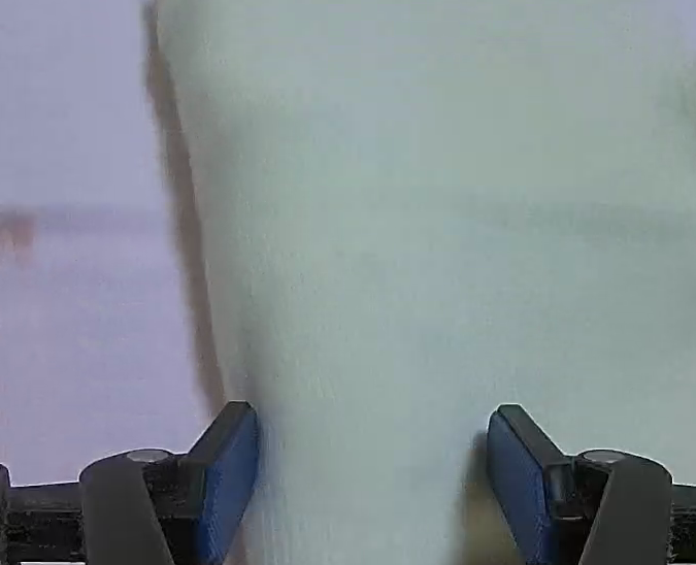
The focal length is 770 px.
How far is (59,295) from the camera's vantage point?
232mm

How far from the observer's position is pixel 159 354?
220mm

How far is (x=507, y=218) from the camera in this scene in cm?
19.5

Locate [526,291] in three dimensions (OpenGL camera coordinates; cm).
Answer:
(4.3, -0.2, -18.3)

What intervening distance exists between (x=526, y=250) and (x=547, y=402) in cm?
4.3

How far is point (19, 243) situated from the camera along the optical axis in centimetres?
24.5

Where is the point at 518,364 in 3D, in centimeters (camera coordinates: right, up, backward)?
(3.8, -1.8, -17.0)

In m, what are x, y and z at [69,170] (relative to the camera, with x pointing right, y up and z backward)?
(-0.102, 0.040, -0.269)

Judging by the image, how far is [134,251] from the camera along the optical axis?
0.809ft

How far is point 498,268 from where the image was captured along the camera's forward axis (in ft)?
0.612

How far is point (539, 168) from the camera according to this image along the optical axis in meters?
0.209

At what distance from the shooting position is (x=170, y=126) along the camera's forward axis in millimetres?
291

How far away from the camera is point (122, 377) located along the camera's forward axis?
214 mm

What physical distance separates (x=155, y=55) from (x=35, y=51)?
5.7 cm
